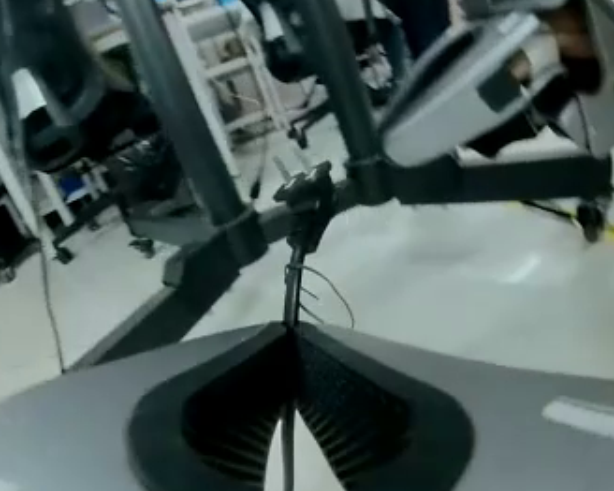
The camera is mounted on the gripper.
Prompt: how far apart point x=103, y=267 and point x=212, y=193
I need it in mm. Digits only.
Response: 661

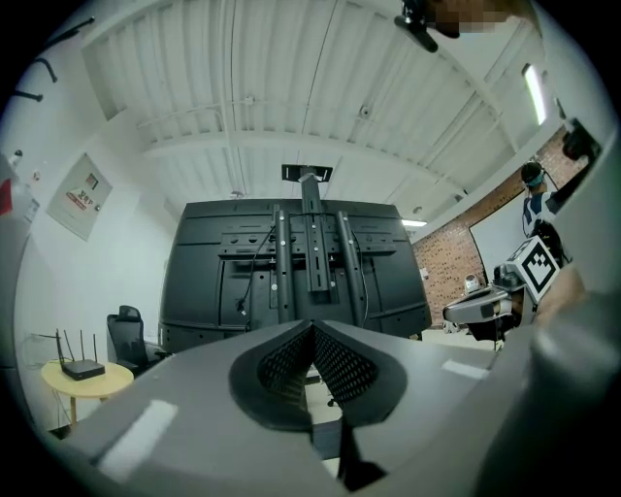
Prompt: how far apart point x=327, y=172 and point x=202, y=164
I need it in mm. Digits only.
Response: 1896

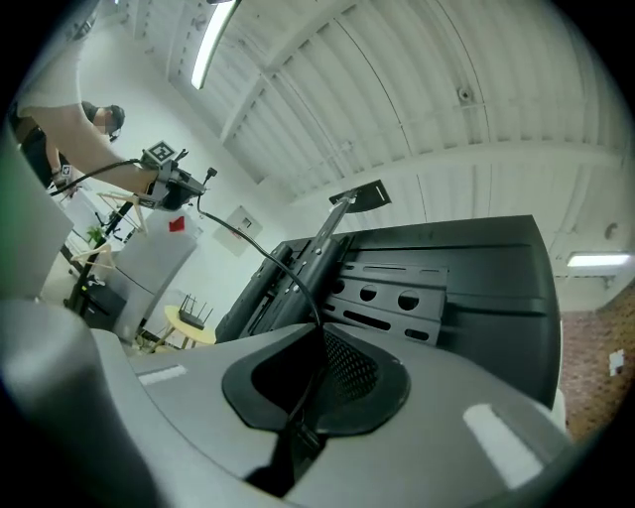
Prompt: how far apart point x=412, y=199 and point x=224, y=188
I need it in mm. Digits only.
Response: 2538

